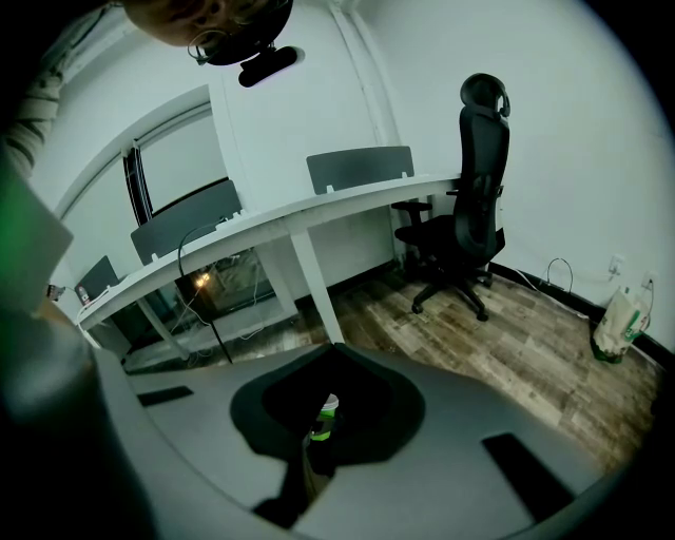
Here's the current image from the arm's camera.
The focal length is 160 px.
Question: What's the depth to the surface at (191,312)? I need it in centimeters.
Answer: approximately 117.9 cm

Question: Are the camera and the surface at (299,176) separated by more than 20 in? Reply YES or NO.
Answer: YES

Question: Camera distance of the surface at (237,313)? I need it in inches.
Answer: approximately 50.5 in

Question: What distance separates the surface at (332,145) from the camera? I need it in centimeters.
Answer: approximately 93.0 cm

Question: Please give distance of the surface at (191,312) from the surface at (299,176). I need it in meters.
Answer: approximately 1.538 m

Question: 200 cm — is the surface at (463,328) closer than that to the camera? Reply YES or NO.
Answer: YES

